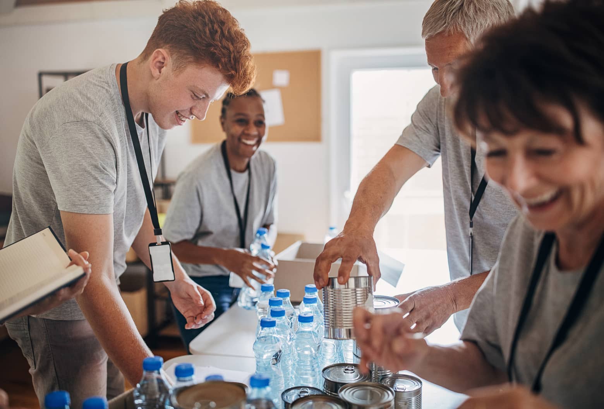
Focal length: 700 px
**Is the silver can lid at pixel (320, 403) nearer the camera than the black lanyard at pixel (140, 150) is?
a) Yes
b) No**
a

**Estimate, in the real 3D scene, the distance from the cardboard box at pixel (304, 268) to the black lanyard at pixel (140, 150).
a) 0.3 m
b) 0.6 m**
b

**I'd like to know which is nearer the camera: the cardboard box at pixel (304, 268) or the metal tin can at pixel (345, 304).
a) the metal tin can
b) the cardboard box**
a

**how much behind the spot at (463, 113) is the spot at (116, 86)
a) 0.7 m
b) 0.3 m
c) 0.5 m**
c

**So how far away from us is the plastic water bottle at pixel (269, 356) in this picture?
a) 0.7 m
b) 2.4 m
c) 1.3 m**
c

